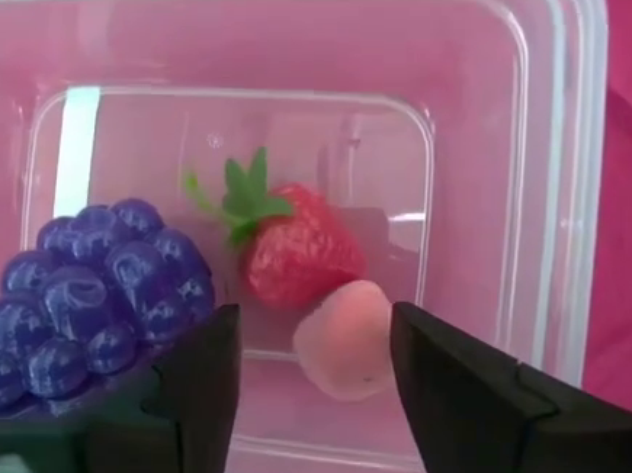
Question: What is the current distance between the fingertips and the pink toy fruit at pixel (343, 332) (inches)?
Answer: 0.5 inches.

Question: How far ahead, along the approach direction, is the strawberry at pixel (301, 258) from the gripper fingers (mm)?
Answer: 15 millimetres.

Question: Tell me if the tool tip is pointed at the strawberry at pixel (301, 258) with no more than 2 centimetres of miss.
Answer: Yes.

